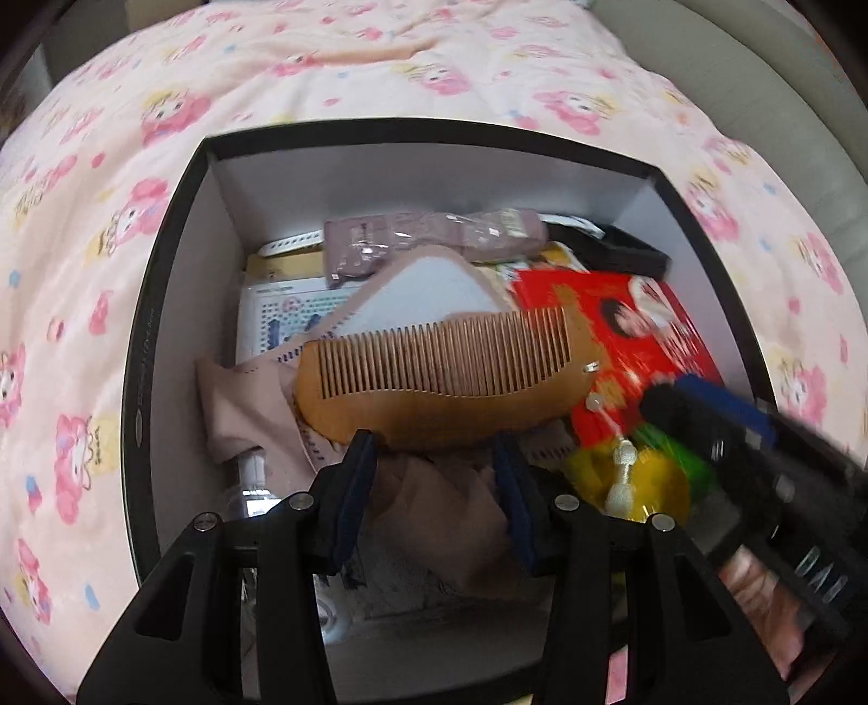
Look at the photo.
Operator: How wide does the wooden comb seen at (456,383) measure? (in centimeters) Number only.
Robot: 4.7
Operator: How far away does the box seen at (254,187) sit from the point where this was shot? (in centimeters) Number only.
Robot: 14.7
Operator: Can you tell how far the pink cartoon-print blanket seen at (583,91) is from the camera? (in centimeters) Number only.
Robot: 26.5
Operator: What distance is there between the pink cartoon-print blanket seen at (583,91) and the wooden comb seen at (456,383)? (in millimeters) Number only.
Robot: 384
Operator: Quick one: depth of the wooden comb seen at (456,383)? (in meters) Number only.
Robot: 0.120
